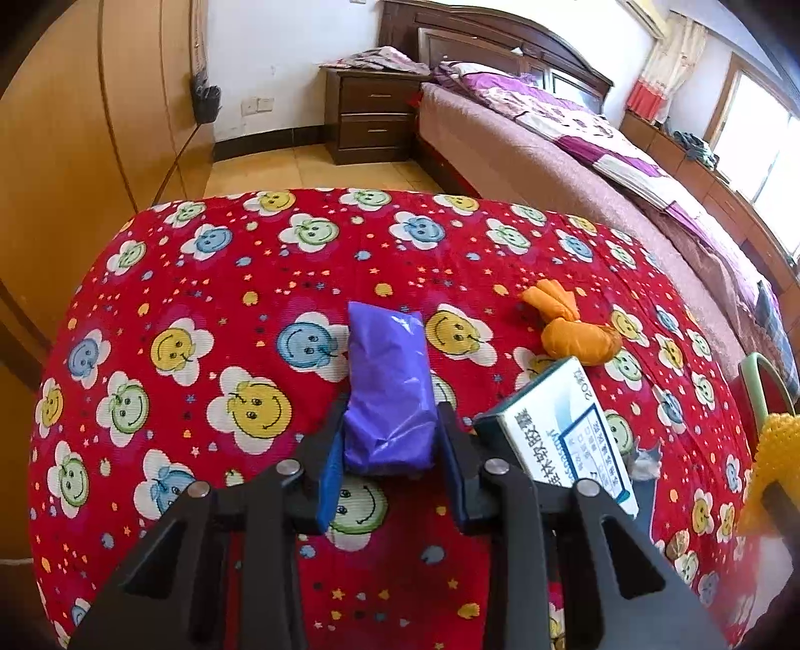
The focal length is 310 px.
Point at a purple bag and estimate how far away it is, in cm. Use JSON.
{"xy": [390, 416], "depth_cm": 10.2}
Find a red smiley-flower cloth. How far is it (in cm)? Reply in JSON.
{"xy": [198, 357], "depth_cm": 12.8}
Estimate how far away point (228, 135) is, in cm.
125.3
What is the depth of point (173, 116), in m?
0.584
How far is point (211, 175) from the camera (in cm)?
124.7
